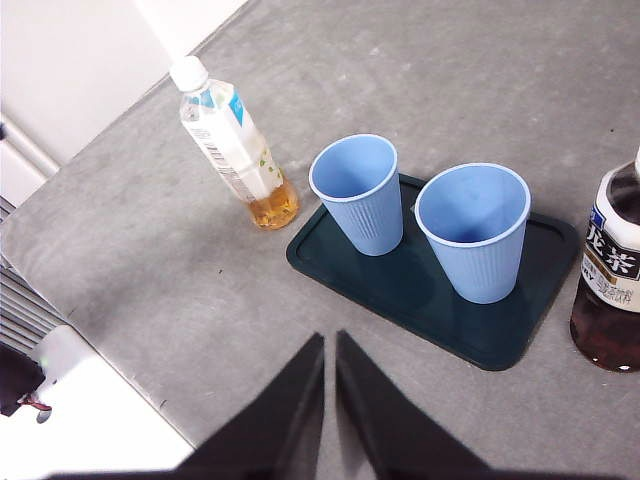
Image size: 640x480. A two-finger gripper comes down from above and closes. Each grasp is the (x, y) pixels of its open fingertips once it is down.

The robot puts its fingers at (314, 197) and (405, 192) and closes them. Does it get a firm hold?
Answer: Yes

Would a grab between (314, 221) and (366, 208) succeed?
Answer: No

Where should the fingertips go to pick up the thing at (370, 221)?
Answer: [[316, 203], [404, 167]]

